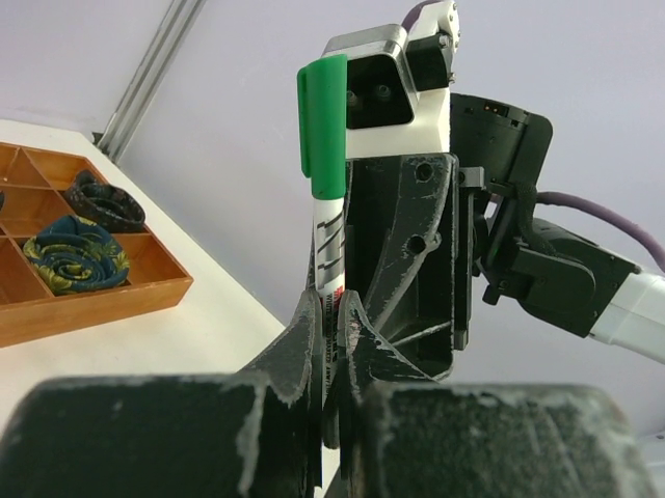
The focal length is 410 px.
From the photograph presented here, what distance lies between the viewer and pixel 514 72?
0.568 meters

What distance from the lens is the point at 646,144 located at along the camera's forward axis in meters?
0.529

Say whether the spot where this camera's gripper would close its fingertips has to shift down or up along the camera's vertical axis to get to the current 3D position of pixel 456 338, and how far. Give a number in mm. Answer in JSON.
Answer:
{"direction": "down", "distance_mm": 25}

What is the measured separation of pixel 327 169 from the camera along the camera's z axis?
12.4 cm

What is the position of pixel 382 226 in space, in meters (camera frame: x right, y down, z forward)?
(0.020, -0.010, 0.186)

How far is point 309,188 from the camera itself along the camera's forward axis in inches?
27.06

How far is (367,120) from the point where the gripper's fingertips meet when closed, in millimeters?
94

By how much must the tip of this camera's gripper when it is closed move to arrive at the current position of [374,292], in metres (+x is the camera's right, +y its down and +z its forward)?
(0.017, -0.002, 0.012)

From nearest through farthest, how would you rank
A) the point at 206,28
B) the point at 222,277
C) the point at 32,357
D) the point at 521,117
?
1. the point at 521,117
2. the point at 32,357
3. the point at 222,277
4. the point at 206,28

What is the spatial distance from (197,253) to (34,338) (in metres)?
0.310

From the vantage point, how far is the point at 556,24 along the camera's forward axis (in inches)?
21.48

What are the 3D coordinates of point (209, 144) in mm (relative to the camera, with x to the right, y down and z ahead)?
(-235, -189, 736)

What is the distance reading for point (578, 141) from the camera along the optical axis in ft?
1.822

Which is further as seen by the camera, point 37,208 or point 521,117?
point 37,208

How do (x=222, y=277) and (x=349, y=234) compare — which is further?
(x=222, y=277)

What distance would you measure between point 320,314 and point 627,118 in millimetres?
594

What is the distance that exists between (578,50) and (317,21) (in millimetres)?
387

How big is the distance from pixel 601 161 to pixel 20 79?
0.842m

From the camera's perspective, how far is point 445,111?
0.190 metres

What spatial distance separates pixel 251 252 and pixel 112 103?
38.5 cm

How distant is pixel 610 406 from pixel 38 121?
2.749ft

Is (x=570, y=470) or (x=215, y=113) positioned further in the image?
(x=215, y=113)

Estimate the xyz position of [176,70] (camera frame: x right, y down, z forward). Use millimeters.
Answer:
(-299, -328, 739)

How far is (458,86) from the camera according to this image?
59.2 centimetres

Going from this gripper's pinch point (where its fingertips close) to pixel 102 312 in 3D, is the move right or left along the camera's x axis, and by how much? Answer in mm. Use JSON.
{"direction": "left", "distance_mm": 240}

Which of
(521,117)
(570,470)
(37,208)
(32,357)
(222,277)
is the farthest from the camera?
(222,277)

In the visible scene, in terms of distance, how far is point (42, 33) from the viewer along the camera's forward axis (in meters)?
0.574
